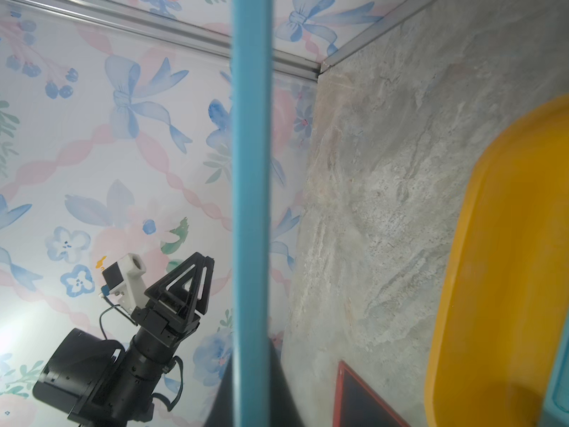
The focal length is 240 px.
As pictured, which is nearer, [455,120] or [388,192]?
[455,120]

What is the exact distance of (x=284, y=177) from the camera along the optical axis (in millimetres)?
592

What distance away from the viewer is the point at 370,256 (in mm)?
337

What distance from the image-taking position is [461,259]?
184 mm

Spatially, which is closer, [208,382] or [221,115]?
[221,115]

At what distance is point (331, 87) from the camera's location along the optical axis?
0.45 metres

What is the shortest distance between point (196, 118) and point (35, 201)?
351mm

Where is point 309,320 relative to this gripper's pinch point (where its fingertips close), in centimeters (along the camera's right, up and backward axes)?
(5.5, -14.1, -37.3)

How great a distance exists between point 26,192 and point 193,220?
1.044 feet

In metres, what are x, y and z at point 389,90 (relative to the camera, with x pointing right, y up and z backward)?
(0.133, 0.148, -0.327)

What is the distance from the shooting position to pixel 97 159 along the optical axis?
448 mm

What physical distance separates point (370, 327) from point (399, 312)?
55mm

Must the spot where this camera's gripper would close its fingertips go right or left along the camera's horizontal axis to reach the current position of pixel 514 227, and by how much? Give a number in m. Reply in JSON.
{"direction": "right", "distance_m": 0.170}

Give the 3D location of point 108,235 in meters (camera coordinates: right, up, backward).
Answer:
(-0.380, -0.043, -0.478)

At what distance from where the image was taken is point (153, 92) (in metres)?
0.47

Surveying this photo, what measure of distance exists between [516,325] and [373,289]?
0.473 feet

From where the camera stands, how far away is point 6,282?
41.7 centimetres

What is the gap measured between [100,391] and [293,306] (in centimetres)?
35.3

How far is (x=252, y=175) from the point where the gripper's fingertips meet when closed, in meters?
0.07

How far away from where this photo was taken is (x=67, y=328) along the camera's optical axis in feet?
1.55

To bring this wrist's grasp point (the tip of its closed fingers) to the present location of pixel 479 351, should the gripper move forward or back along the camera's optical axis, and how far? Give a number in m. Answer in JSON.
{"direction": "forward", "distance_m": 0.102}

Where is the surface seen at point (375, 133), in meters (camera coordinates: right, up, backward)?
(0.122, 0.101, -0.344)

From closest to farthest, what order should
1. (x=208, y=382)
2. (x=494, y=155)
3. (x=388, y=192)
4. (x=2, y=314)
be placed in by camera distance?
(x=494, y=155) < (x=388, y=192) < (x=2, y=314) < (x=208, y=382)

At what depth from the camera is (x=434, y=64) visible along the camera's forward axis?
0.28 meters

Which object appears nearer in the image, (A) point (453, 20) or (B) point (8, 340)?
(A) point (453, 20)

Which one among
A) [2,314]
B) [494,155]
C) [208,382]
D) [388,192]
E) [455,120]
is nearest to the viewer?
[494,155]

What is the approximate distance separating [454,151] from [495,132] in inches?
1.28
